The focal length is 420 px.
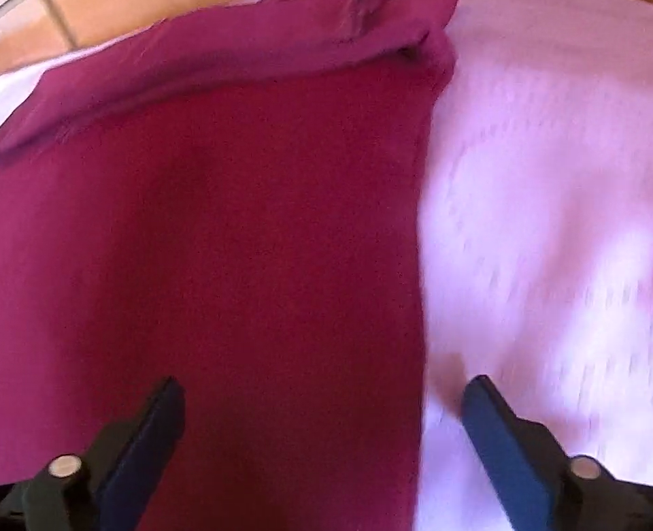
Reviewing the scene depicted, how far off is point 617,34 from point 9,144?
1.742 ft

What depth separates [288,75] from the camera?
227 millimetres

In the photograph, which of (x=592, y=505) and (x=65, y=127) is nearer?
(x=592, y=505)

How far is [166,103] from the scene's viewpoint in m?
0.249

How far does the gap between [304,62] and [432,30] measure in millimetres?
77

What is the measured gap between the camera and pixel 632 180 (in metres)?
0.149

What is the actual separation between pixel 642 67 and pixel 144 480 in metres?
0.357

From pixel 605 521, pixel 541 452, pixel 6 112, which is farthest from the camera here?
pixel 6 112

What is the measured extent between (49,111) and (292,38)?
207 mm

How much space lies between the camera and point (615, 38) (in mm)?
245

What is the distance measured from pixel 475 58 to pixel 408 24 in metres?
0.056

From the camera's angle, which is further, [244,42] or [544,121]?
[244,42]

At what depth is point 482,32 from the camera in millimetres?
262

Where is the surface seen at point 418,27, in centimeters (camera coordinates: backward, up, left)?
(-20.5, 13.4, -5.3)

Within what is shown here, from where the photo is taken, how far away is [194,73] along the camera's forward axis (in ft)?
0.782

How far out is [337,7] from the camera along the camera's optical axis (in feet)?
0.776

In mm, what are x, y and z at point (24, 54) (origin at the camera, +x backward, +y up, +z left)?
(-585, 419, 591)

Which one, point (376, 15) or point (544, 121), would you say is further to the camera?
point (376, 15)

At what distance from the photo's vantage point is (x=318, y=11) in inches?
9.44

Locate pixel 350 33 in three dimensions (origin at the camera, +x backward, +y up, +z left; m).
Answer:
(-0.214, 0.133, -0.014)

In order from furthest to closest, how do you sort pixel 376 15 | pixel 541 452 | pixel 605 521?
pixel 376 15 → pixel 541 452 → pixel 605 521

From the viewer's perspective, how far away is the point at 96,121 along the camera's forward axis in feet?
0.855

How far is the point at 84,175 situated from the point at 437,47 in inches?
8.95
